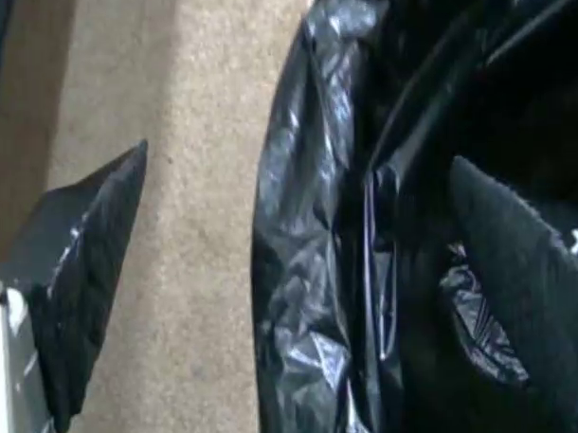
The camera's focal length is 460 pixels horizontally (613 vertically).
Where along the depth axis is the spot at pixel 24,76, counting from the camera, in m? A rough figure will do.

0.51

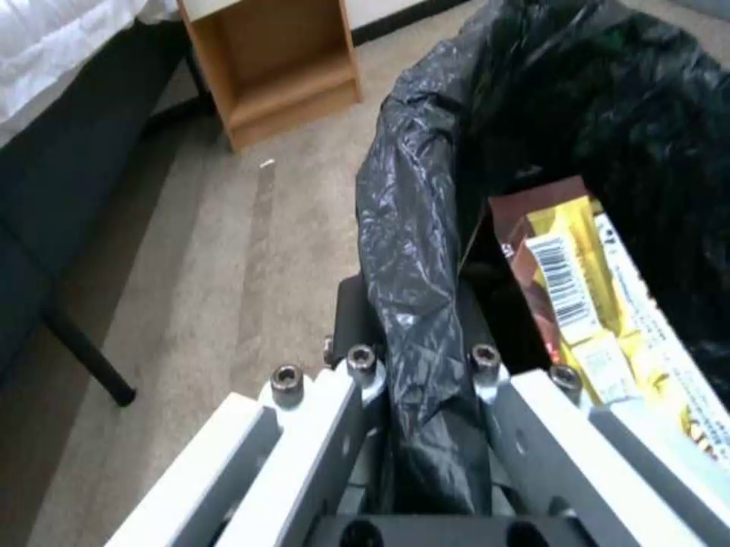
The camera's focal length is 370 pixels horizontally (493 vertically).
Where along the depth axis is the spot at pixel 177,141, counting from the camera, in m? A rough figure will do.

1.27

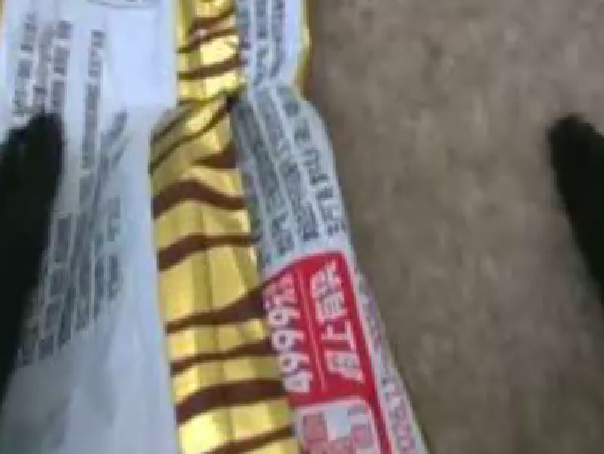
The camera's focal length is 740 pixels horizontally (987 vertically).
Where along the depth axis is the spot at pixel 149,353, counting from the camera, in m? A rough figure will do.

0.11

